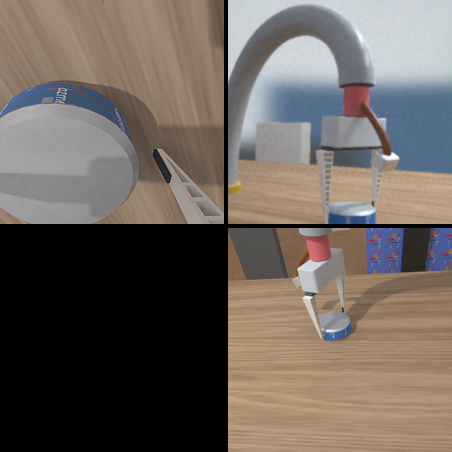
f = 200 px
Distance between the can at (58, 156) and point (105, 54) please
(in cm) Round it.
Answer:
6 cm
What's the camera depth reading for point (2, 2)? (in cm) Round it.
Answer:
9 cm
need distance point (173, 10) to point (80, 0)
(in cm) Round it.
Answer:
4 cm
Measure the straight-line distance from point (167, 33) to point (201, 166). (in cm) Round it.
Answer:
10 cm
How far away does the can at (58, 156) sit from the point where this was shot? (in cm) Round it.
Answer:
9 cm
